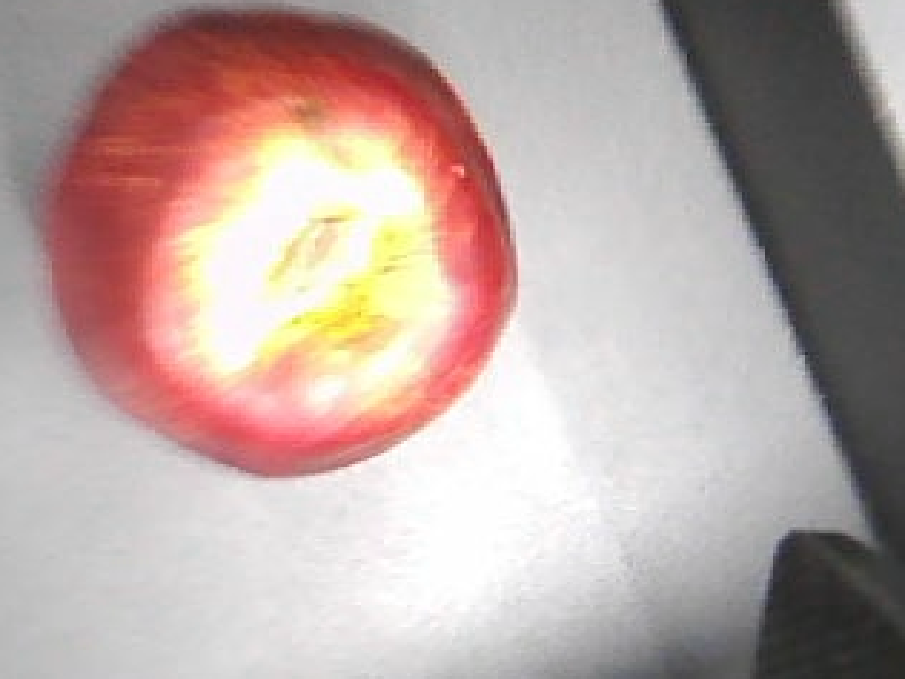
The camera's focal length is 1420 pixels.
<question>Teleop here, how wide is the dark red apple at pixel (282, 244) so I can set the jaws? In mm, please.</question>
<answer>64 mm</answer>
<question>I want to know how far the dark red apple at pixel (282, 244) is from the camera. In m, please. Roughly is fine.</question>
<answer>0.19 m</answer>
